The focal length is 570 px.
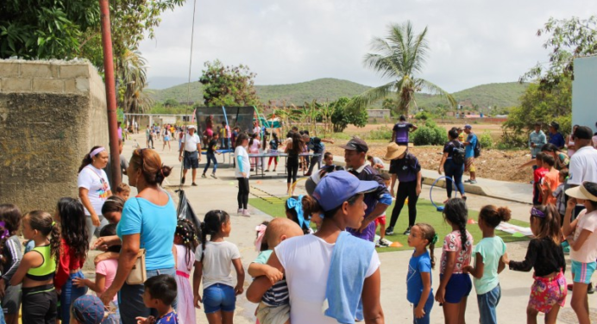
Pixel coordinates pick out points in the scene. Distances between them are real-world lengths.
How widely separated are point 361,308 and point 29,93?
6772mm

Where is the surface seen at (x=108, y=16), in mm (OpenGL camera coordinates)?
(-2485, 1899, -7457)

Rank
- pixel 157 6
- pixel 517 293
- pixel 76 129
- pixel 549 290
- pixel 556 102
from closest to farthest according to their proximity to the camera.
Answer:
pixel 549 290 < pixel 517 293 < pixel 76 129 < pixel 157 6 < pixel 556 102

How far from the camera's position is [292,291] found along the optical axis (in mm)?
2756

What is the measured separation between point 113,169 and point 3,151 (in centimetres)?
153

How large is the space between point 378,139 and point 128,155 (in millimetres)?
22999

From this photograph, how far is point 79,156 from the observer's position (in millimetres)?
8133

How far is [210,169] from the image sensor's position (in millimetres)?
21312

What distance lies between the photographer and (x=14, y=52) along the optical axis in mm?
10180

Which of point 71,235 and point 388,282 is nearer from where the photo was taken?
point 71,235

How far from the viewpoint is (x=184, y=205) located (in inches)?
226

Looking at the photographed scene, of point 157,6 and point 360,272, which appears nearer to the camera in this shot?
point 360,272

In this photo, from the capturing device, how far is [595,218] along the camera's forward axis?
5129 millimetres

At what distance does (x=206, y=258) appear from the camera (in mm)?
4590

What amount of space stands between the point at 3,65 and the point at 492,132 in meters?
51.7

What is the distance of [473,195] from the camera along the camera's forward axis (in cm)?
1505

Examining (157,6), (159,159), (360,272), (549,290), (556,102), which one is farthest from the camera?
(556,102)

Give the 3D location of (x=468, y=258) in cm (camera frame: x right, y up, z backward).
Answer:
(143, -82, -480)

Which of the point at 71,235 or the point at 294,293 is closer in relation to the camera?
the point at 294,293

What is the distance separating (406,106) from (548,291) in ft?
90.6

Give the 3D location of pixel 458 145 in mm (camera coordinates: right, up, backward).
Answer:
(3432, 361, -12242)

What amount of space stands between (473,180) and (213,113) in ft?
39.0

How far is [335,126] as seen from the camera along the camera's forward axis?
198 feet
